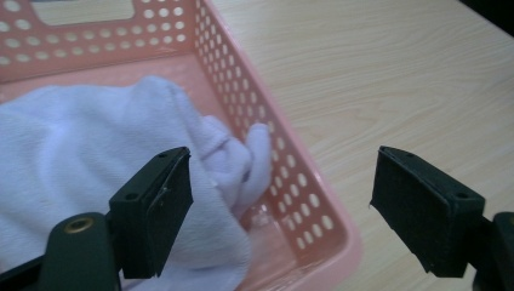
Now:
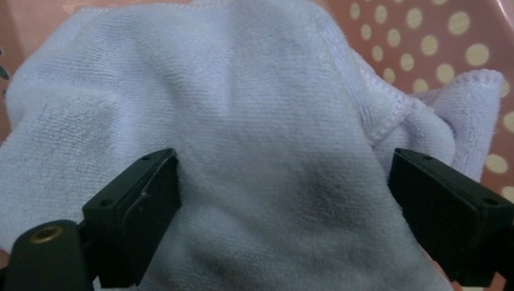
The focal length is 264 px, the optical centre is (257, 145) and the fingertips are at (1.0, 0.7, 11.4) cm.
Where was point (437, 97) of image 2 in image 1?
[246, 138]
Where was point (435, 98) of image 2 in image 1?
[246, 139]
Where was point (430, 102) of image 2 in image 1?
[244, 141]
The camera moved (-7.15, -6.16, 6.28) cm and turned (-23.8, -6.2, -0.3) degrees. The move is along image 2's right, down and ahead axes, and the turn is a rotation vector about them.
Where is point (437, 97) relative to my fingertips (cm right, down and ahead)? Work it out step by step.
Match in image 1: (246, 138)
Lens distortion: small
Corrected for the turn = (246, 138) rotated by (23.8, 6.2, 0.3) degrees = (276, 20)
Parallax in x = 276 - 437 = -161 px
Pixels from centre = 276 - 257 = 19 px
Depth = (focal length * move right - pixels from centre * move ahead) / parallax = (264 * (-7.15) - 19 * 6.28) / (-161) = (-1887.6 - 119.32) / (-161) = -2006.92 / (-161) = 12.5 cm
Right of the camera = (x - centre x) * depth / focal length = (437 - 257) * 12.5 / 264 = 8.5 cm
Down from the camera = (y - centre y) * depth / focal length = (97 - 145) * 12.5 / 264 = -2.3 cm
From the fingertips = (right, down, depth) - fingertips = (8.5, -2.3, 12.5) - (1.0, 0.7, 11.4) = (7.5, -3.0, 1.1) cm
Would closing now pinch that exact spot? no
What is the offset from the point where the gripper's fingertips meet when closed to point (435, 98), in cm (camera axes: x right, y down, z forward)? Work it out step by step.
Match in image 1: (246, 139)
Lens distortion: small
Corrected for the turn = (246, 139) rotated by (23.8, 6.2, 0.3) degrees = (276, 21)
Parallax in x = 276 - 435 = -159 px
Pixels from centre = 276 - 257 = 19 px
Depth = (focal length * move right - pixels from centre * move ahead) / parallax = (264 * (-7.15) - 19 * 6.28) / (-159) = (-1887.6 - 119.32) / (-159) = -2006.92 / (-159) = 12.6 cm
Right of the camera = (x - centre x) * depth / focal length = (435 - 257) * 12.6 / 264 = 8.5 cm
Down from the camera = (y - centre y) * depth / focal length = (98 - 145) * 12.6 / 264 = -2.2 cm
From the fingertips = (right, down, depth) - fingertips = (8.5, -2.2, 12.6) - (1.0, 0.7, 11.4) = (7.5, -2.9, 1.2) cm
Would closing now pinch that exact spot? no
